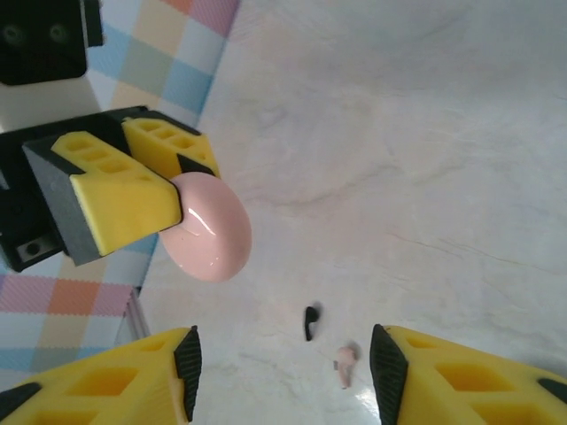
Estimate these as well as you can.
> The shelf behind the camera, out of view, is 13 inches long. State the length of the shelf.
13 inches
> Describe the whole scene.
Two sets of yellow gripper fingers are in view over a pale, marbled surface, and the one at the upper left is holding a glossy pink object. A small black item and a small pinkish item lie on the surface near the bottom. A pastel checked cloth or covering runs along the left side.
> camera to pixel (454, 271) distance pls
9.5 inches
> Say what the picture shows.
A yellow-fingered gripper holds a smooth pink rounded object above a pale marbled surface, with another pair of yellow fingers at the bottom edge.
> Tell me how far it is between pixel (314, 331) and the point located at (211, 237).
9.1 inches
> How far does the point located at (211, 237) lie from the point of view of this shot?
5.3 inches
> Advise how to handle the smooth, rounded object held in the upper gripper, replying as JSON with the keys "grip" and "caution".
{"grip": "Hold it gently and evenly between both padded fingers", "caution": "Its smooth, curved surface could slip, so avoid squeezing hard or moving suddenly"}
